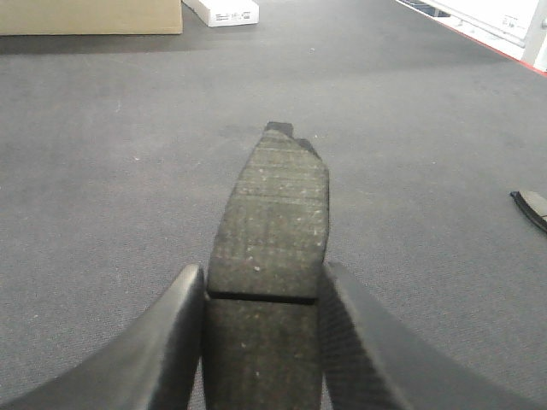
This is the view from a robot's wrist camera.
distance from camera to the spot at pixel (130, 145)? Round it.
0.63m, roughly.

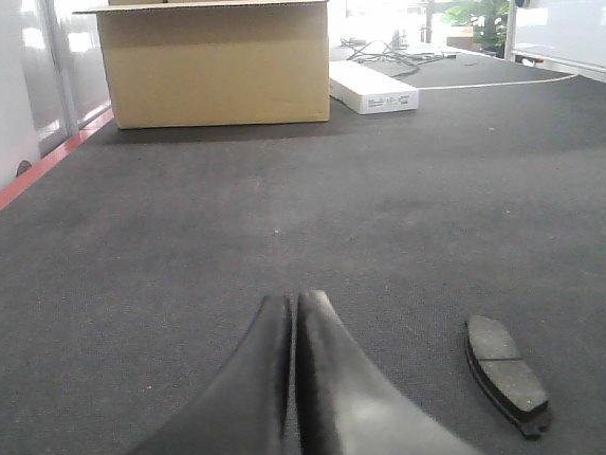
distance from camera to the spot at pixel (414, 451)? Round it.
0.07m, roughly.

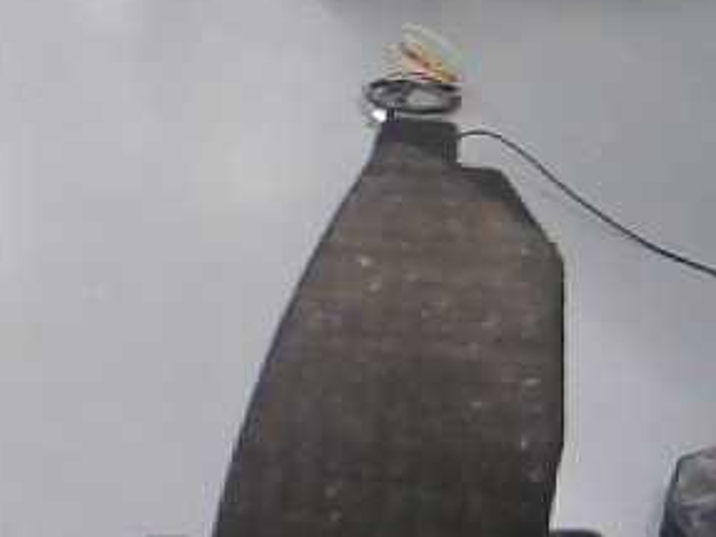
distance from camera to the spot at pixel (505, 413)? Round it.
0.12m, roughly.

